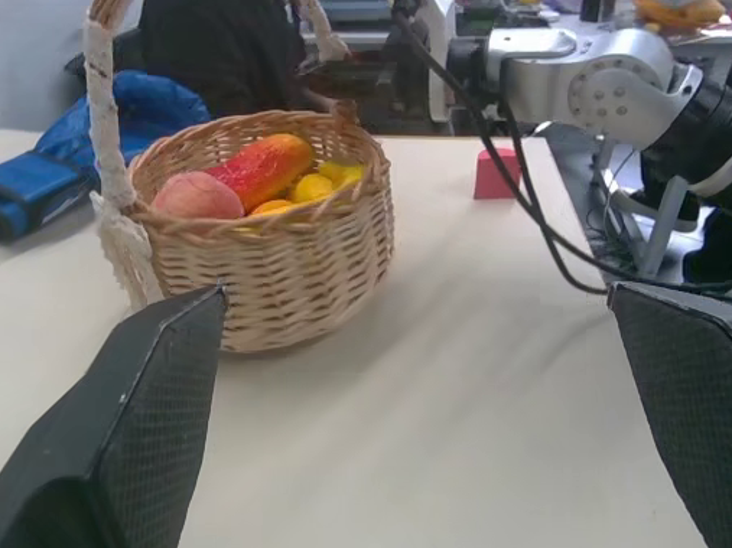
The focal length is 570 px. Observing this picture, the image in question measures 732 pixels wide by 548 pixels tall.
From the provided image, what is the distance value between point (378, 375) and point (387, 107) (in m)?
0.189

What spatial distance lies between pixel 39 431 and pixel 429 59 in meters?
0.332

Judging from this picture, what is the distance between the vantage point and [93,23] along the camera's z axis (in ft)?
0.914

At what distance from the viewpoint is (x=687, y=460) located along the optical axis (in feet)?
0.268

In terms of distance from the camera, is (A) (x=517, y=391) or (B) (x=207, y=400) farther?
(A) (x=517, y=391)

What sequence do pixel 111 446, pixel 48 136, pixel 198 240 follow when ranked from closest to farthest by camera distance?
pixel 111 446, pixel 198 240, pixel 48 136

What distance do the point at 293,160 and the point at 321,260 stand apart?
13.0cm

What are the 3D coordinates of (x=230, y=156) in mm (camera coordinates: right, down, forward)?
(-121, -105, 503)

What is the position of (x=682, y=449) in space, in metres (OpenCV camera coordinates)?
(0.046, 0.025, 0.083)

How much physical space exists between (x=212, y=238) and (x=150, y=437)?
0.921ft

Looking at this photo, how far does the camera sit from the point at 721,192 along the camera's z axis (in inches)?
14.47

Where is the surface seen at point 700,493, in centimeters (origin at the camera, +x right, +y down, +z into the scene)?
(4.6, 3.0, 7.9)

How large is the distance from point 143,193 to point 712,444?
0.411 m

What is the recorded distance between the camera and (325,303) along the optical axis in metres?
0.399

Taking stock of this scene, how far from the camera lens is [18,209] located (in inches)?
23.27

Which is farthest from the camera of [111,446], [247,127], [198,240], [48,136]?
[48,136]

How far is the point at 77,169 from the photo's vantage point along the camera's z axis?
659 millimetres

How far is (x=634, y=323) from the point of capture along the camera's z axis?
0.319 feet

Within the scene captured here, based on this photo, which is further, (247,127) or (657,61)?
(247,127)

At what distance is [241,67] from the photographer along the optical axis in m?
0.936

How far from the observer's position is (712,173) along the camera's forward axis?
1.188 feet

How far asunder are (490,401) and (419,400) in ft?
0.156
